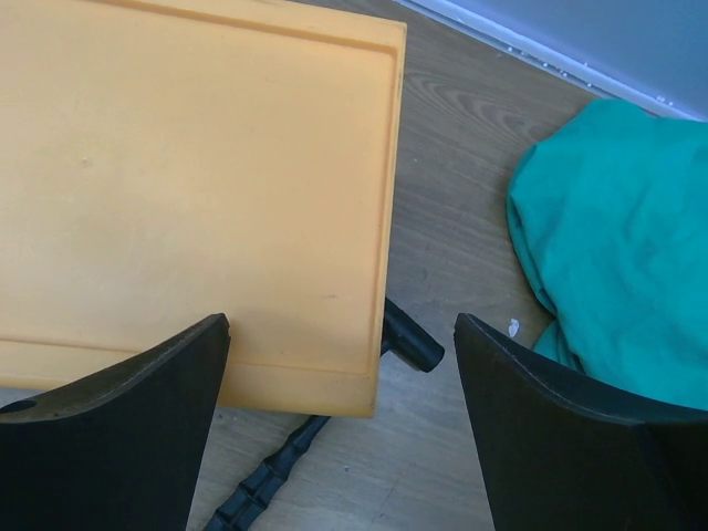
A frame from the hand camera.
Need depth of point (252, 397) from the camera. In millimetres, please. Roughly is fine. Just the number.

160

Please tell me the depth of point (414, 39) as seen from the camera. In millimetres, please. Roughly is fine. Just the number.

356

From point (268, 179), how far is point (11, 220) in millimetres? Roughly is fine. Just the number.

95

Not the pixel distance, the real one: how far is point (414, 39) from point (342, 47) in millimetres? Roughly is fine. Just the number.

199

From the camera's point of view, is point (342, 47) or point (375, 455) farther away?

point (375, 455)

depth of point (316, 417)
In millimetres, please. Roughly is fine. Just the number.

281

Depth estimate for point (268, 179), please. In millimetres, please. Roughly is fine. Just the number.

176

